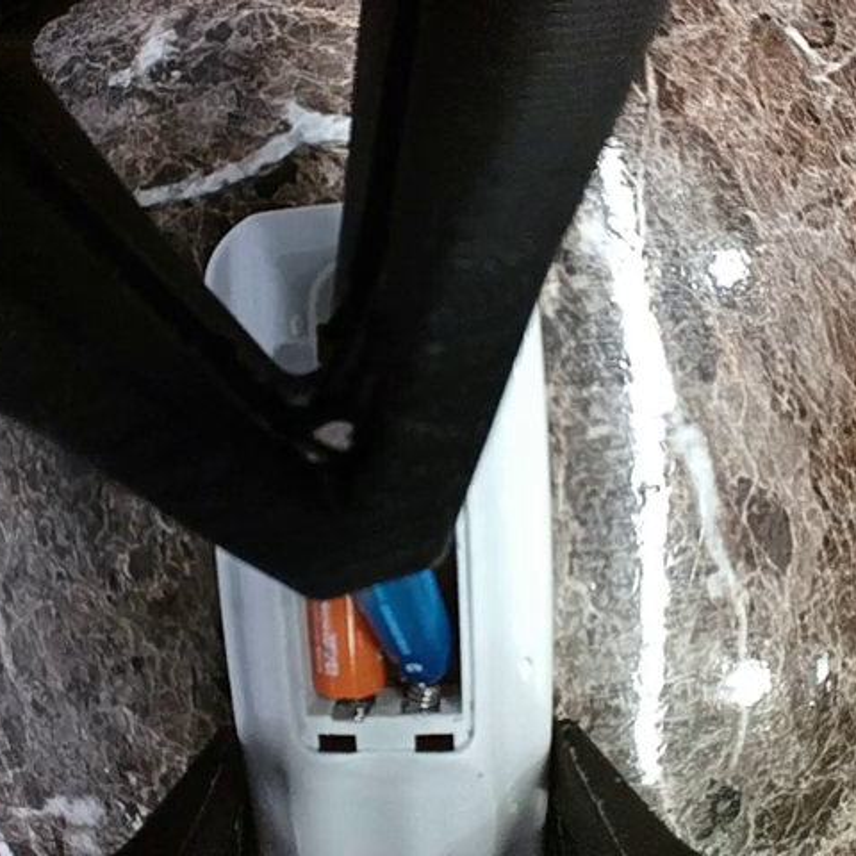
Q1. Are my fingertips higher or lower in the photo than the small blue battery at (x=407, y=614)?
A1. The fingertips are lower in the photo.

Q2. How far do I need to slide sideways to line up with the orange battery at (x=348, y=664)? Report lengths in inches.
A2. 0.3 inches to the left, approximately.

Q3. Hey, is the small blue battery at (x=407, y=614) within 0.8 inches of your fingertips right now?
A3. no

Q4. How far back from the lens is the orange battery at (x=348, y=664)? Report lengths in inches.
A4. The camera is 3.1 inches from the orange battery at (x=348, y=664).

